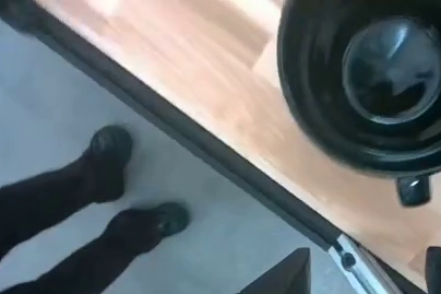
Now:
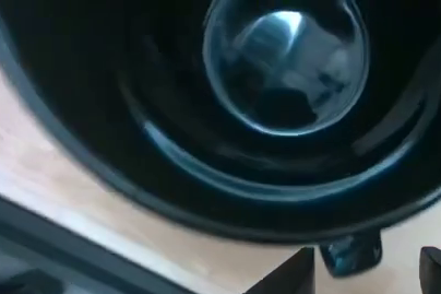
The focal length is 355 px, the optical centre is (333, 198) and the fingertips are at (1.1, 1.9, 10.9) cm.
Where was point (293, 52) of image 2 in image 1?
[396, 54]
